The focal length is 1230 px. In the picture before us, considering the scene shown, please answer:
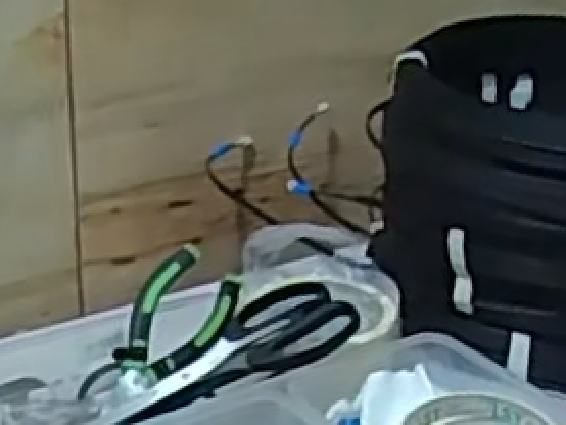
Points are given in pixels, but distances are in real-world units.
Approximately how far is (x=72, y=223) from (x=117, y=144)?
75 mm

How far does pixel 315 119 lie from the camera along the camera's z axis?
1.142 meters

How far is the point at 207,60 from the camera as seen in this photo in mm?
1044

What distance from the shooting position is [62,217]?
40.23 inches

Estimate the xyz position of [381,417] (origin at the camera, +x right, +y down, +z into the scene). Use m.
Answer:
(0.056, 0.117, 0.694)

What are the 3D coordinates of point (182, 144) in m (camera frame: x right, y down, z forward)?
(-0.083, -0.057, 1.063)

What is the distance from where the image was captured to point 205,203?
108.8 centimetres

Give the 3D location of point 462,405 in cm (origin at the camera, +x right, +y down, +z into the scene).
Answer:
(9.8, 10.6, 66.3)

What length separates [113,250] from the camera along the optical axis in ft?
3.460

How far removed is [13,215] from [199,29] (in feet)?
0.688

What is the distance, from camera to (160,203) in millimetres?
1068

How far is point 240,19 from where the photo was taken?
1.043 m

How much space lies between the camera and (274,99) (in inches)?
43.32

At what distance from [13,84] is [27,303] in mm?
179

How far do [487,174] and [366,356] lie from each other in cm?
13.7

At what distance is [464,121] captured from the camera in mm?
768
